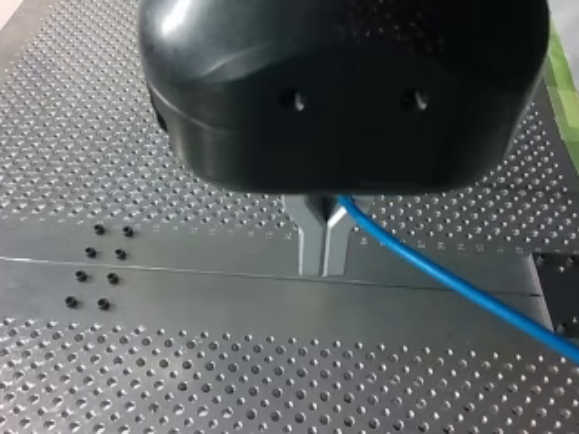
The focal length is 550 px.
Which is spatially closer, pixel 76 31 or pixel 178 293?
pixel 178 293

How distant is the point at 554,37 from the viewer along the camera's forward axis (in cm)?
86.1

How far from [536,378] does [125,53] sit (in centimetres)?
66.7

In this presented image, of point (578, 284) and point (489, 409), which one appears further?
point (578, 284)

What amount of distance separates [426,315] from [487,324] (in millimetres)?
56

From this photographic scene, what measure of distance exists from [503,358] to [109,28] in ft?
2.345

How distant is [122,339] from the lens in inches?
19.30

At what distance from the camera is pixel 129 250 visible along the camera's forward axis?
0.557 m

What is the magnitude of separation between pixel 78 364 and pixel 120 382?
0.042 metres

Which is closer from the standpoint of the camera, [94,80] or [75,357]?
[75,357]

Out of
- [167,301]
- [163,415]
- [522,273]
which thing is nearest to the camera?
[163,415]

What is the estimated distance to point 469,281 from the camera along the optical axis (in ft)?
1.784

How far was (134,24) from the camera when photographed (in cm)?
85.2

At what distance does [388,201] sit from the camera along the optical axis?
615 millimetres

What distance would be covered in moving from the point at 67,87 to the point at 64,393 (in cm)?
44.3

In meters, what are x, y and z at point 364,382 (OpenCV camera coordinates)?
(0.064, 0.142, 0.469)

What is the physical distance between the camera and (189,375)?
467mm

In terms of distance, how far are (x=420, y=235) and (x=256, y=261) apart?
0.579ft

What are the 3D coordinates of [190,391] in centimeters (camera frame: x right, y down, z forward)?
(-8.3, 14.7, 45.7)

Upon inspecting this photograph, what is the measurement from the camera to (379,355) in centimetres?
48.6

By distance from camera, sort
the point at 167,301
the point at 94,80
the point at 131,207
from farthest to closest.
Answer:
the point at 94,80
the point at 131,207
the point at 167,301

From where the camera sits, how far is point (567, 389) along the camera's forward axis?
18.52 inches

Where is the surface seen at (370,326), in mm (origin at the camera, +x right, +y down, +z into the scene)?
(74, 101, 506)
